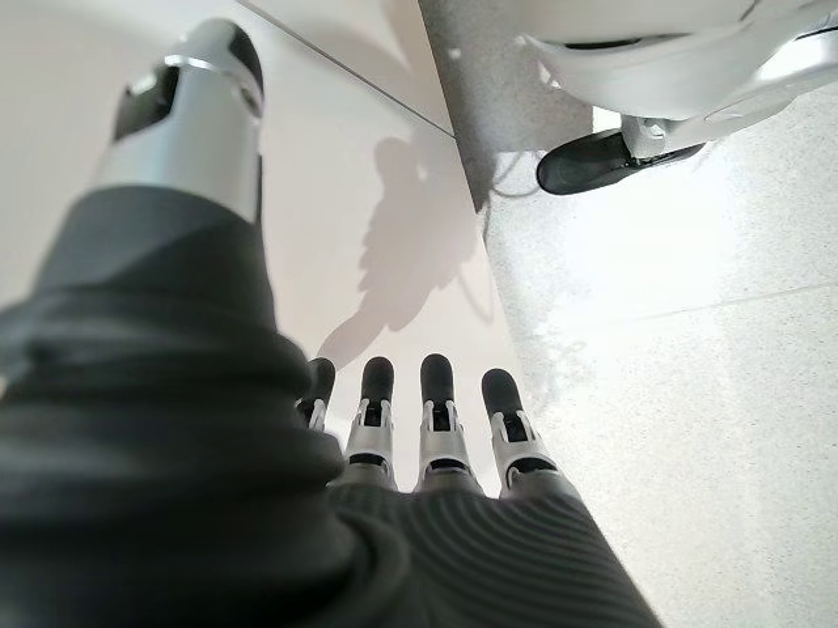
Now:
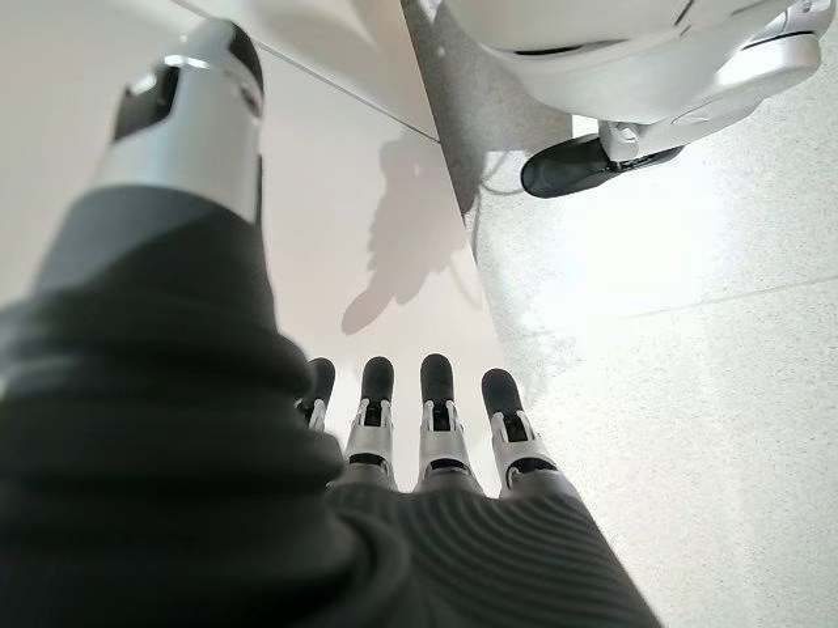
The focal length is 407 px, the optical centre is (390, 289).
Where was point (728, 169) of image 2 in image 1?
[751, 166]
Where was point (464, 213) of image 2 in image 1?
[478, 211]
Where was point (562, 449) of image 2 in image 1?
[574, 451]
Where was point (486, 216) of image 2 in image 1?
[500, 213]
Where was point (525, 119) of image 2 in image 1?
[541, 115]
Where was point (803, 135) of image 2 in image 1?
[828, 132]
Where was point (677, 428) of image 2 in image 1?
[694, 432]
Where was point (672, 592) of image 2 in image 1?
[686, 599]
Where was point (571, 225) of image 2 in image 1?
[587, 223]
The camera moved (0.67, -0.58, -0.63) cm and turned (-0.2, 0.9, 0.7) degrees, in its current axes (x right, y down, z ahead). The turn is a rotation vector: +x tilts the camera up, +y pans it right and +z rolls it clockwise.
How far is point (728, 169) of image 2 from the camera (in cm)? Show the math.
In image 1: (751, 166)
Lens distortion: too large to triangulate
Depth by eye ~ 50.1 cm
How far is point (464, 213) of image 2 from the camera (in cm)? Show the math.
In image 1: (478, 211)
Lens distortion: small
Corrected for the turn = (478, 211) rotated by (0.2, -0.9, -0.7) degrees = (470, 209)
Shift in x = 470 - 464 = 6 px, too small to triangulate
Depth by eye ~ 63.0 cm
